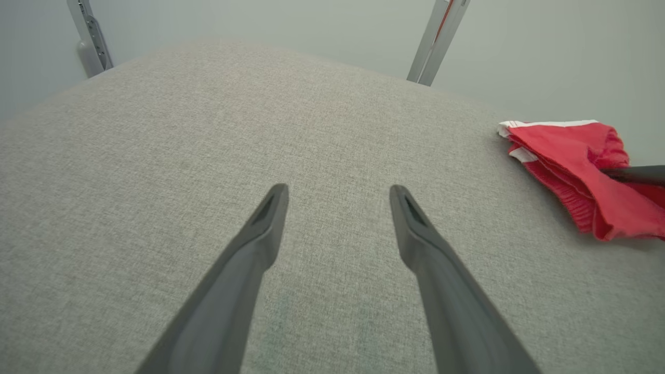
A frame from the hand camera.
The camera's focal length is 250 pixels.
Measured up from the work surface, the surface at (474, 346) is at 10.2 cm.
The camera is 16.1 cm above the work surface.
